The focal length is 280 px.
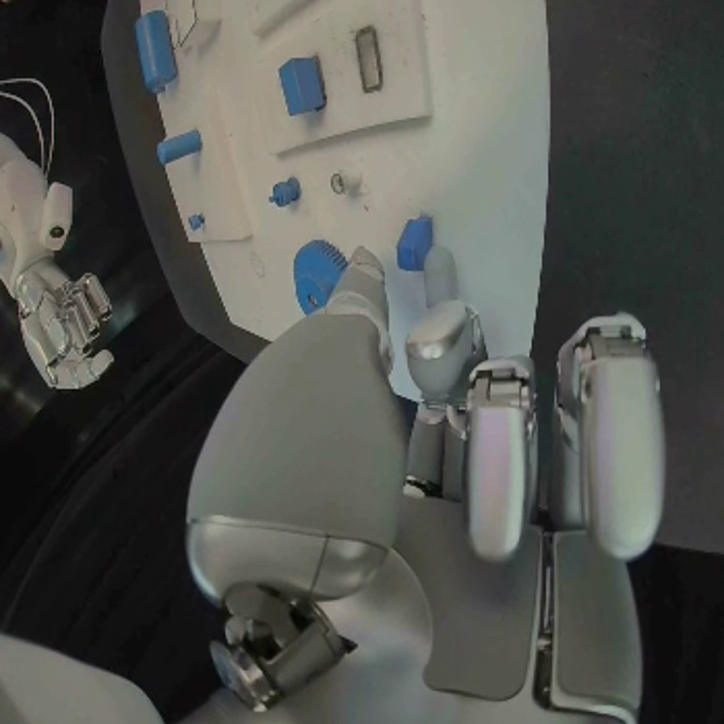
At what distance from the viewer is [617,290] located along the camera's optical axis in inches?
3.63

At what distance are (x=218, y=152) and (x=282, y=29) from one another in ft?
0.378

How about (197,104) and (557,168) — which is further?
(197,104)

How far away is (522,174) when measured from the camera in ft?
0.318

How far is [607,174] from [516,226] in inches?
1.82

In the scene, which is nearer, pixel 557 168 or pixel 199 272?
pixel 557 168

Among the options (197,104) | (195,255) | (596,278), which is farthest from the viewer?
(195,255)

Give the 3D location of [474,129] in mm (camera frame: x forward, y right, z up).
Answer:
(99, 48, 81)

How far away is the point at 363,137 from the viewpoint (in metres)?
0.134

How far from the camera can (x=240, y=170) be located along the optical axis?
21.0cm

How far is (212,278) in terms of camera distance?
1.228 feet

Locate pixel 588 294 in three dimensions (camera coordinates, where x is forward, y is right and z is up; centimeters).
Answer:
(10.3, 10.6, 2.4)

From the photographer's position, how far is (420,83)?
0.316ft

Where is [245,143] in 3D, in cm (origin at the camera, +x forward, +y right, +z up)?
(19.0, -9.8, 13.8)

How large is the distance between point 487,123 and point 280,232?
6.90 inches

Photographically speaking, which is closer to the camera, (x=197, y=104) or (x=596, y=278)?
(x=596, y=278)

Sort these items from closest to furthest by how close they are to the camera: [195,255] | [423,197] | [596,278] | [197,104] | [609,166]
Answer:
[609,166], [596,278], [423,197], [197,104], [195,255]

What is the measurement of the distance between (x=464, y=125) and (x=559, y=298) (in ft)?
0.265

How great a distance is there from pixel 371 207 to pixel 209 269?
1.019 feet

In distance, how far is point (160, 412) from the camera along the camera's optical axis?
0.825 meters

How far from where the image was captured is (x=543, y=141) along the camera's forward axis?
0.277 ft

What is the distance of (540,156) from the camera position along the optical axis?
3.47 inches
